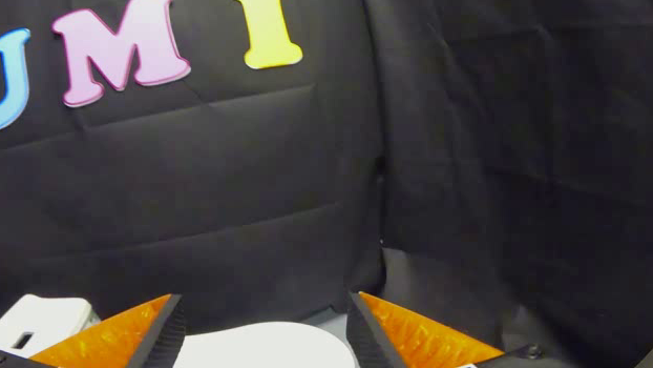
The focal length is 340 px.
Seen from the camera, the surface at (142, 44) lies at a depth of 720 mm.
The surface at (121, 283) has a depth from the camera of 799 mm.
By my estimate, the surface at (98, 212) is 740 mm from the camera.
The z-distance from the camera to the surface at (352, 103) is 982 mm.
As the crow flies, the surface at (352, 103) to the surface at (417, 37) is 296 mm.
From the viewpoint of this photo, the surface at (248, 127) is 852 mm away.
The distance separating the surface at (121, 283) and the surface at (189, 3) is roughly 916 mm.
The actual distance between the surface at (142, 44) and the surface at (248, 127) is close to 382 mm.
